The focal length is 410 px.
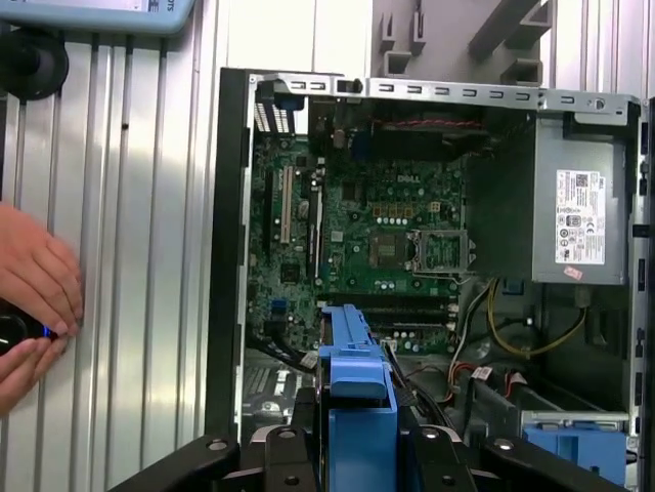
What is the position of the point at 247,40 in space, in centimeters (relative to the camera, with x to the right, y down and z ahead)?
(-9.5, -25.5, 48.7)

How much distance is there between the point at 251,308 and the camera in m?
0.45

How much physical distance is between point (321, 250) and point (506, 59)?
334 mm

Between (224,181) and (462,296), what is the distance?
0.32 metres

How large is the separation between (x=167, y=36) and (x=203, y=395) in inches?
16.43

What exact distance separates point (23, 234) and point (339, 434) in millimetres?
466

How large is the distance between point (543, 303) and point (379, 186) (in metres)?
0.25

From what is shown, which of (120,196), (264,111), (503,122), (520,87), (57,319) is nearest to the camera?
(520,87)

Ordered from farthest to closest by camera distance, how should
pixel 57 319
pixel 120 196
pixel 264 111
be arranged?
pixel 120 196 > pixel 57 319 > pixel 264 111

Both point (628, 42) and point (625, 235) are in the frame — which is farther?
point (628, 42)

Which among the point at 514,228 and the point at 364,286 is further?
the point at 364,286

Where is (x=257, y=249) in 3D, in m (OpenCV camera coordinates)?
(-0.078, -0.003, 0.465)

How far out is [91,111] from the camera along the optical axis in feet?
1.57

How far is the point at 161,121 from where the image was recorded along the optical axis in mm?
482

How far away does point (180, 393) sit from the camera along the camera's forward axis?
1.557ft

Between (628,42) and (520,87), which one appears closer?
(520,87)

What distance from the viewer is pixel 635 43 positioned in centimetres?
50.4

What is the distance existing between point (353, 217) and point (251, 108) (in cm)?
19.4

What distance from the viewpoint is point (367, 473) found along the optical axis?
0.12 m

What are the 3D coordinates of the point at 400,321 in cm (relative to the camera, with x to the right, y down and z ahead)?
(8.5, 7.9, 46.3)

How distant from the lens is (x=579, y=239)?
33.5 centimetres

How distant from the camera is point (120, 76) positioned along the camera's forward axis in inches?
18.92

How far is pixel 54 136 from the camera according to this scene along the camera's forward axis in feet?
1.57
